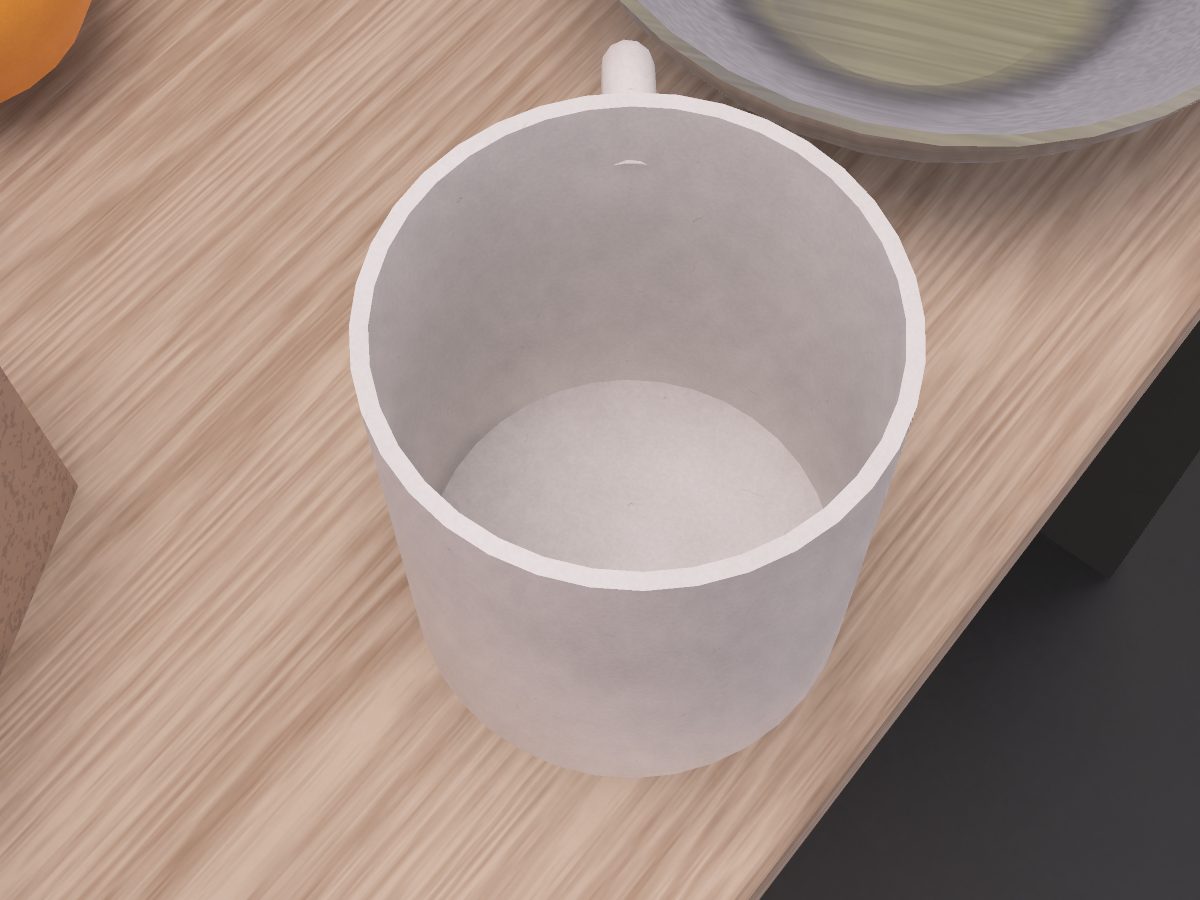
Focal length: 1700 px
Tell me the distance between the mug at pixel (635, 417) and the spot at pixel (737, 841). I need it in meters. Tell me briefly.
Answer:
I'd say 0.093m.
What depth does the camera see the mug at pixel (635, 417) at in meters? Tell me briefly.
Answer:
The mug at pixel (635, 417) sits about 0.367m away.
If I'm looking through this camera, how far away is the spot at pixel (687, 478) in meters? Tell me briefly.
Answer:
The spot at pixel (687, 478) sits about 0.360m away.
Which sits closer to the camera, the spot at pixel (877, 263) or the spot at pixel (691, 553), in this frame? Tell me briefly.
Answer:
The spot at pixel (877, 263) is closest.
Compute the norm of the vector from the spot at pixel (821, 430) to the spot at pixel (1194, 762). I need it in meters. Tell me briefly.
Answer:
I'd say 1.041m.
